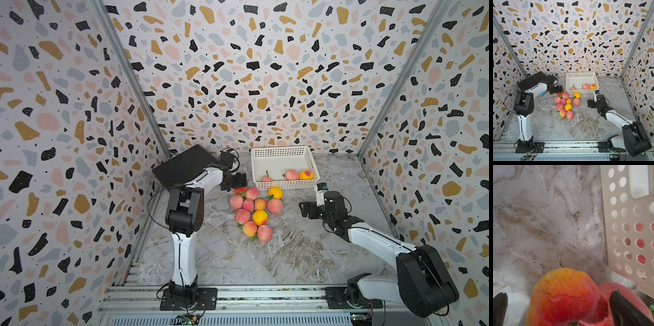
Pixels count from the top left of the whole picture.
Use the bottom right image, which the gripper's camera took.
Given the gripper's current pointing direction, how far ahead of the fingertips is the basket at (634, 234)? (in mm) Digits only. 37
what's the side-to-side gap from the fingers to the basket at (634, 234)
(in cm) right by 7.4
